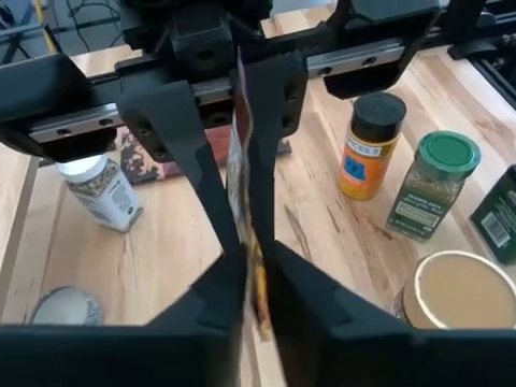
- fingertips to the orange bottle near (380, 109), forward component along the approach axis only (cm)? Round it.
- Around 21cm forward.
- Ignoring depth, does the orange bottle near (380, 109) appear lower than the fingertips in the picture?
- Nope.
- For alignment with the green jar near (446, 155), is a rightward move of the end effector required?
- Yep
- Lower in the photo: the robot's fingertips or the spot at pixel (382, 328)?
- In the photo, the spot at pixel (382, 328) appears lower than the robot's fingertips.
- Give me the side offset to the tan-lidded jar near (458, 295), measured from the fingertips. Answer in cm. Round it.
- 13cm to the right or so.
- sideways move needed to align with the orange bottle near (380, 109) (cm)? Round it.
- Something like 12cm to the right.
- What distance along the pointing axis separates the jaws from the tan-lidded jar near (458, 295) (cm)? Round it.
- Estimated 8cm.
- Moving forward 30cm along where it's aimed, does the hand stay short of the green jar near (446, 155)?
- Nope
